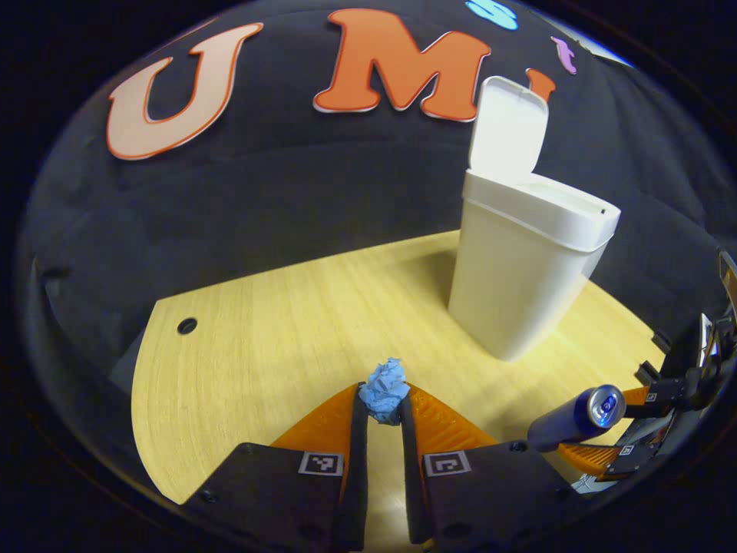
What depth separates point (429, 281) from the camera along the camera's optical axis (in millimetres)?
567

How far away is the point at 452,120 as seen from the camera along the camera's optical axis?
16.96 inches

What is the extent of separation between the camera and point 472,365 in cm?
35.6

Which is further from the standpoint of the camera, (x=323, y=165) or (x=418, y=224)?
(x=418, y=224)

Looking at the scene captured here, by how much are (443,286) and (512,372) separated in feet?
0.902

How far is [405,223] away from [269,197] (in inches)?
13.65

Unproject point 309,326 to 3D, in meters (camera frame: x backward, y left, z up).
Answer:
(-0.464, 0.118, -0.110)

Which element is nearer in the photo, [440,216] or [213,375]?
[213,375]

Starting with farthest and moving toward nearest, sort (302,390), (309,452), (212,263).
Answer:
(212,263)
(302,390)
(309,452)

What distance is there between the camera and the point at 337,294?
0.543 meters

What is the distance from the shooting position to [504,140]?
30.0 cm

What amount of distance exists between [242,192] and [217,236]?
12.4 cm

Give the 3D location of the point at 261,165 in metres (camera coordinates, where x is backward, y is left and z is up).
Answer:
(-0.390, 0.205, 0.238)

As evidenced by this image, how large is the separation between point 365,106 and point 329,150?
126 mm

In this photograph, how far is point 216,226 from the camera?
43.3cm

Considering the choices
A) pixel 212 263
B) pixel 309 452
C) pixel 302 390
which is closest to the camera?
pixel 309 452

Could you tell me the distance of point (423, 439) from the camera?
0.244 ft

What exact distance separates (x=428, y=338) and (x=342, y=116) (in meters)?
0.504

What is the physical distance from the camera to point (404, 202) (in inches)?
22.59

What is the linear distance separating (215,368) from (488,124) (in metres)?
0.656

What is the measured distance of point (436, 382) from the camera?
336 millimetres

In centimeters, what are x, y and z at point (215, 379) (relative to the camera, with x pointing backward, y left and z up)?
(-34.3, 27.9, -20.7)

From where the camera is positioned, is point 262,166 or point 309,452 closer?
point 309,452
